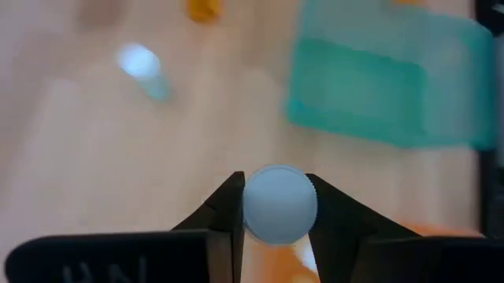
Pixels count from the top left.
Input: Measured horizontally, which is nearer the left border of the photo: the white cap near 279,191 or the small bottle near 138,63? Answer in JSON.
Output: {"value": "the small bottle"}
Input: With pixel x increasing to the right, is the image centre's x minus the small bottle near 138,63's x-coordinate positive or negative? Answer in JSON.
Output: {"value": "positive"}
Input: Ranking the objects by how close they appear to the image's bottom edge, closest first, does the white cap near 279,191 rank above the small bottle near 138,63? Answer in JSON.
Output: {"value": "yes"}
Input: Scanning this photo from top to bottom, which do you reach first, the white cap near 279,191 or the small bottle near 138,63? Answer in JSON.
Output: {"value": "the small bottle"}
